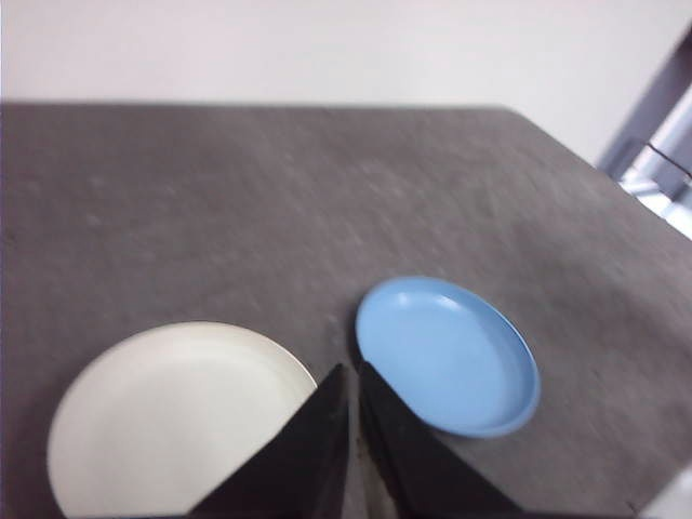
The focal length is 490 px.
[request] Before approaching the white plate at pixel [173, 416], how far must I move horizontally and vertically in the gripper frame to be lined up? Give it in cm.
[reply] left: 14.9 cm, then down: 19.1 cm
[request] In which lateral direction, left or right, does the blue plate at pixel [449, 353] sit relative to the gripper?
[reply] right
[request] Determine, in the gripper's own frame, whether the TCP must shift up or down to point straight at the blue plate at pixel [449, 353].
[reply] down
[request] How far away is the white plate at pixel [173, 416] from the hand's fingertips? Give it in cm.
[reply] 33.3 cm
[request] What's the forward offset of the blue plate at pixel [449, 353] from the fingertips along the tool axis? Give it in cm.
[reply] 36.0 cm
